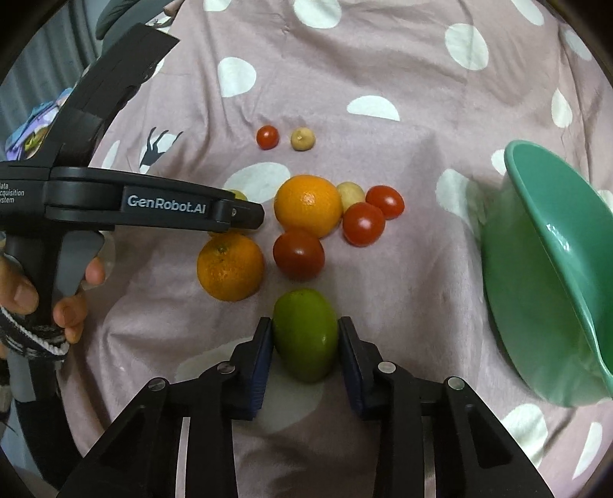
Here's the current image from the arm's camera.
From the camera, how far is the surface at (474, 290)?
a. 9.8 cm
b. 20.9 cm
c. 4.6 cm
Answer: a
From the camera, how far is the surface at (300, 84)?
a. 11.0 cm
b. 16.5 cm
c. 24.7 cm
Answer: c
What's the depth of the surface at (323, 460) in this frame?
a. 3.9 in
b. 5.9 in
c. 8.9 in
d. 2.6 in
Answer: d
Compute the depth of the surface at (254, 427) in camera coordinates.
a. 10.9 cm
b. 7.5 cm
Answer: b
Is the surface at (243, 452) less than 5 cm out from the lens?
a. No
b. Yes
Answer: a
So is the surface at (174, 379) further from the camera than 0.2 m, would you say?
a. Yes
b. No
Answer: b
